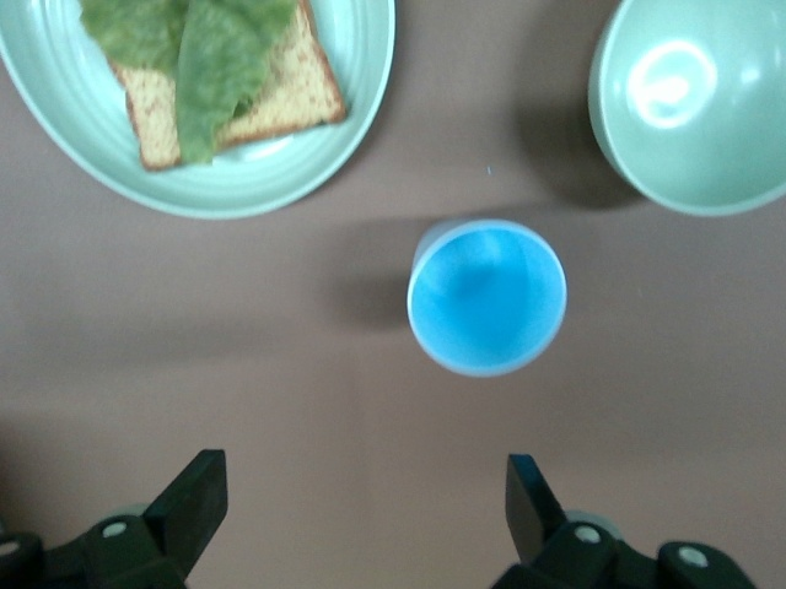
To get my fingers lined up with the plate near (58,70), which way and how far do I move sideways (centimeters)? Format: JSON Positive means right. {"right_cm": -17}
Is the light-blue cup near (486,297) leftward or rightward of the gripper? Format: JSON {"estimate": "right"}
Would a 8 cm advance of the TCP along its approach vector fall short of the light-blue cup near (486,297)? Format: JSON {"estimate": true}
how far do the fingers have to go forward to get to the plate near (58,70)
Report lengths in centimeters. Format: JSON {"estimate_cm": 10}
